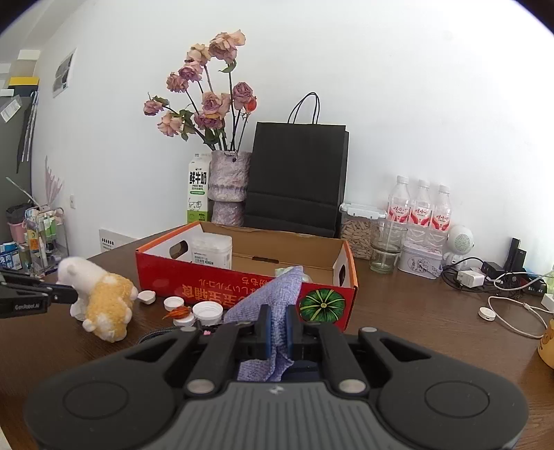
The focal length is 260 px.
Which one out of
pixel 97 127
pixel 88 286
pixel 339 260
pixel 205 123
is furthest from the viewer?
pixel 97 127

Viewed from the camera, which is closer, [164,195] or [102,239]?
[164,195]

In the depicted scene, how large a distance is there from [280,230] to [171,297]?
0.39 meters

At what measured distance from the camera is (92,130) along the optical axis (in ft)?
3.49

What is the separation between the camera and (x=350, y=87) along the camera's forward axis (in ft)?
2.04

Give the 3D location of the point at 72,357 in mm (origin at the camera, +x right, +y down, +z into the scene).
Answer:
(-244, 128, 214)

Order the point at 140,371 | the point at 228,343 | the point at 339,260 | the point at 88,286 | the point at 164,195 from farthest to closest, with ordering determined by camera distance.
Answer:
the point at 164,195
the point at 339,260
the point at 88,286
the point at 228,343
the point at 140,371

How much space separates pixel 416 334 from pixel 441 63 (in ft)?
2.45

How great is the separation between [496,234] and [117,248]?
105.8 centimetres

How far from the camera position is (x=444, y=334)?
330 mm

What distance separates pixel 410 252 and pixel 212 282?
466mm

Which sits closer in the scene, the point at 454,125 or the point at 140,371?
the point at 140,371

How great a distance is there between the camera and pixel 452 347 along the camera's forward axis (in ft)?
0.98

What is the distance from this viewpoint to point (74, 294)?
24.2 cm

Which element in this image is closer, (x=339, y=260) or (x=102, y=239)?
(x=339, y=260)

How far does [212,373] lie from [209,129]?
759mm

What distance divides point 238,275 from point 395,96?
0.66m

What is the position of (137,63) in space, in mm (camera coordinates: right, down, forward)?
(-672, -891, 853)

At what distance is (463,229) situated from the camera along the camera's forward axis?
0.56 m

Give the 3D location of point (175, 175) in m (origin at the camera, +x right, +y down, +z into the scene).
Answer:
(-0.396, -0.289, 0.916)

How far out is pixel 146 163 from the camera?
3.148 feet

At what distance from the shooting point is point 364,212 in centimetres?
59.9

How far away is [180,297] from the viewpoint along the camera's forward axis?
0.37 meters
